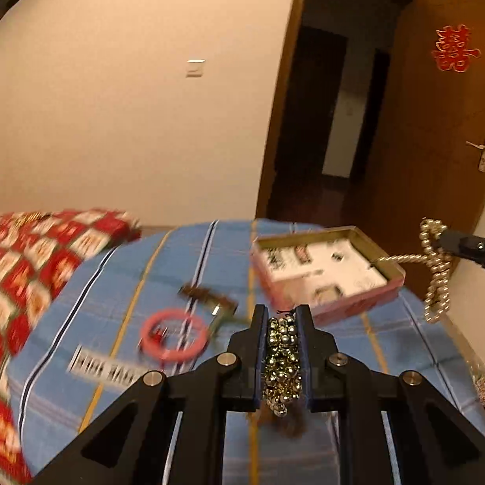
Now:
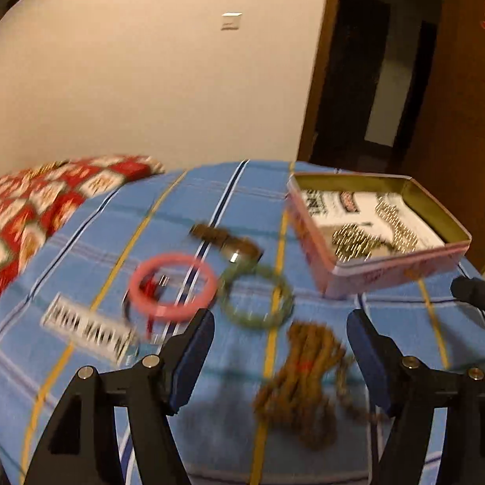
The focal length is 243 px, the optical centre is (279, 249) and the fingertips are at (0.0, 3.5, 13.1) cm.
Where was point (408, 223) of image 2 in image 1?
[353, 266]
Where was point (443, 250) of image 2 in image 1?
[382, 288]
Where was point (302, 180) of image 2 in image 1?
[263, 242]
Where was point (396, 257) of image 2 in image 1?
[342, 298]
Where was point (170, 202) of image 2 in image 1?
[159, 265]
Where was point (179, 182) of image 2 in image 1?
[163, 246]
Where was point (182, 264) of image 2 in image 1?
[178, 317]
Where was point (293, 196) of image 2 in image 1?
[256, 256]
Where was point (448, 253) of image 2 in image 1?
[386, 290]
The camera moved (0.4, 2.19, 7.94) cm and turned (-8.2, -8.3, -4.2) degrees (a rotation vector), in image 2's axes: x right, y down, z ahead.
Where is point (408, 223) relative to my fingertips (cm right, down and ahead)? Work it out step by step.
Same point in image 1: (353, 266)
Lens distortion: too large to triangulate
Depth ≈ 30.6 cm
Right of the camera ≈ 18.1 cm
Down from the camera ≈ -3.6 cm
Offset = (right, down, depth) − fingertips = (18.1, -3.6, 30.6) − (0.0, 3.5, 13.1) = (18.1, -7.1, 17.5) cm
Between the fingers? no
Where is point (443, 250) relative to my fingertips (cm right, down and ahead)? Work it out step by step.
Same point in image 1: (382, 288)
Lens distortion: too large to triangulate
Depth ≈ 21.6 cm
Right of the camera ≈ 17.5 cm
Down from the camera ≈ 0.0 cm
Offset = (right, down, depth) − fingertips = (17.5, 0.0, 21.6) − (0.0, 3.5, 13.1) = (17.5, -3.5, 8.5) cm
Between the fingers? no
